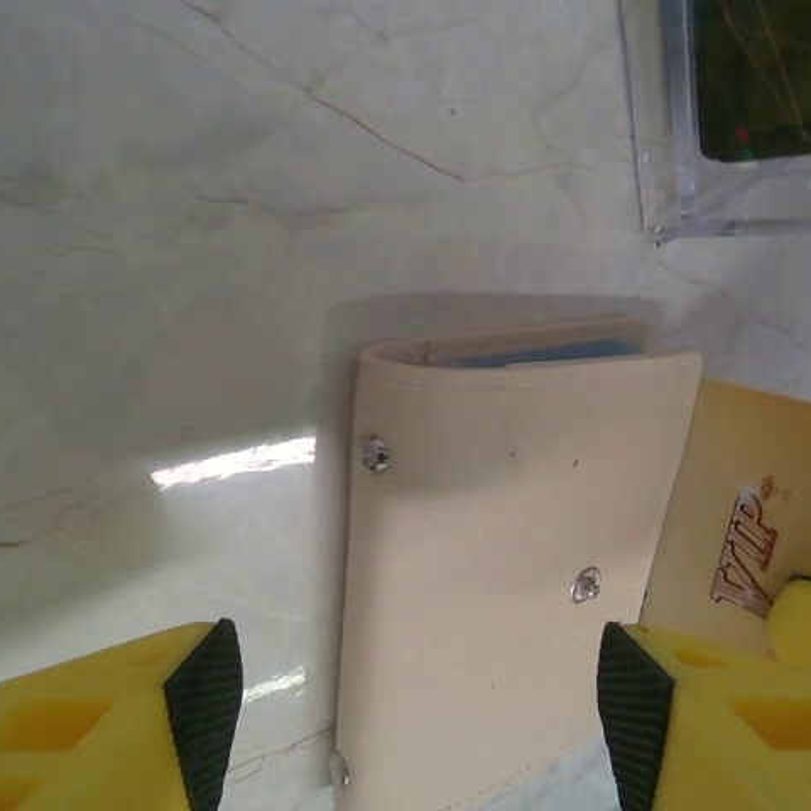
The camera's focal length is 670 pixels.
Which way should a wrist camera swing, right or left, to re-center its view from the gold card @ 771,507 to the wallet?
Left
In the camera image, which way does the gripper travel when it goes straight from the gold card @ 771,507 over to the wallet: right or left?
Left
